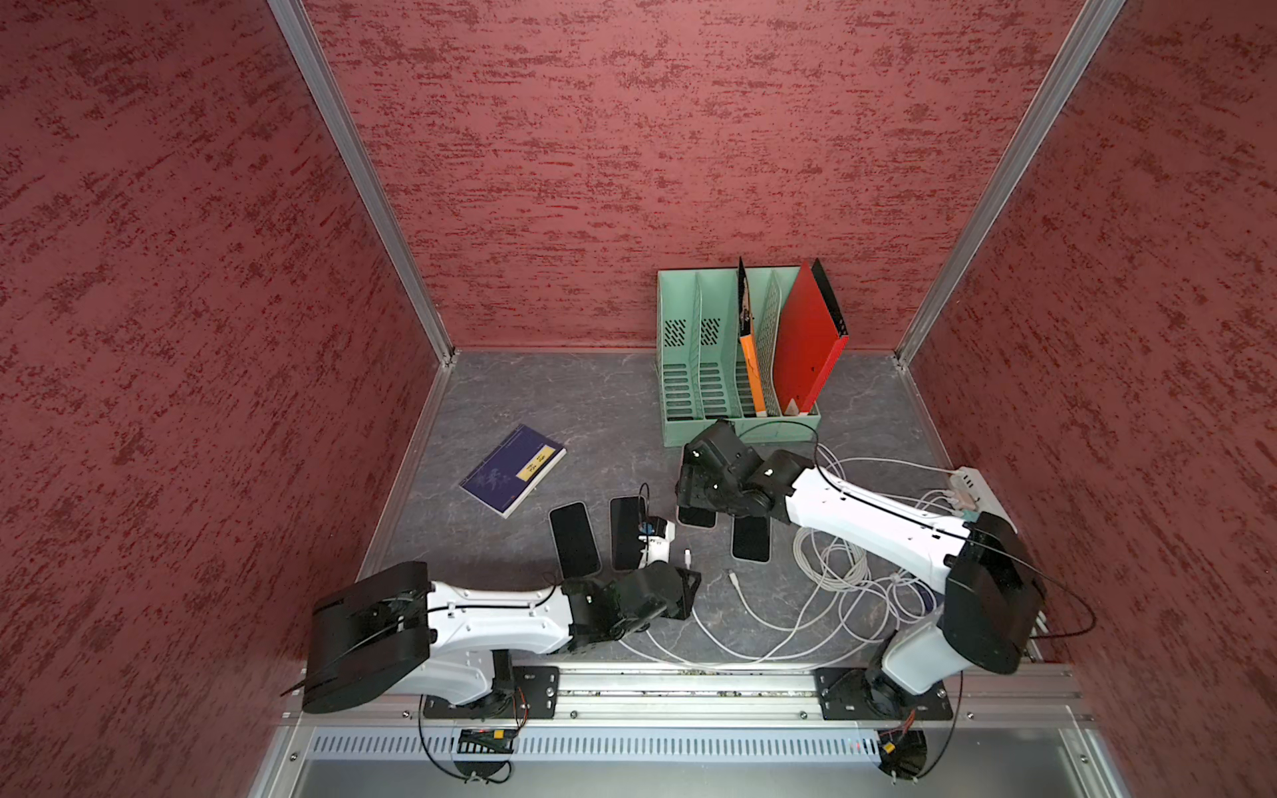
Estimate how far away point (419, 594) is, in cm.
47.3
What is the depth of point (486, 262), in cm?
106.9
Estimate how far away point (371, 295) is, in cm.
95.2
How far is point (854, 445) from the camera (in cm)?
106.4
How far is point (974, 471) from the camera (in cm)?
100.6
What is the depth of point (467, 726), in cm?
73.6
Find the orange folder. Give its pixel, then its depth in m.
(744, 304), 0.901 m
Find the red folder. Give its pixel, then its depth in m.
(804, 337), 0.999 m
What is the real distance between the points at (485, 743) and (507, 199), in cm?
94.4
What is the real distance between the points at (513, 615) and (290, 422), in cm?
50.4
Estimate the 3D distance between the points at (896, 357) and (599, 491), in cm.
85.3
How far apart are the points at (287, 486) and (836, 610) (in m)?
0.914
